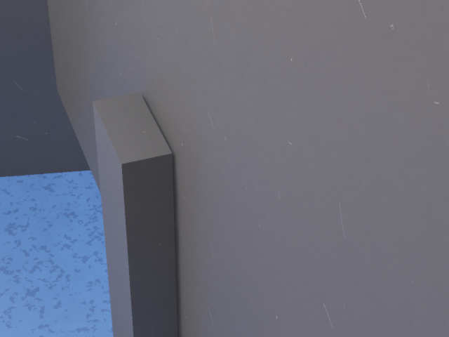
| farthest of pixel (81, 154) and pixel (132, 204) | Pixel (81, 154). |
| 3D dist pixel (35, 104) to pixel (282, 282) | 21 in. |
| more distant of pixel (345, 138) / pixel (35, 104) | Pixel (35, 104). |
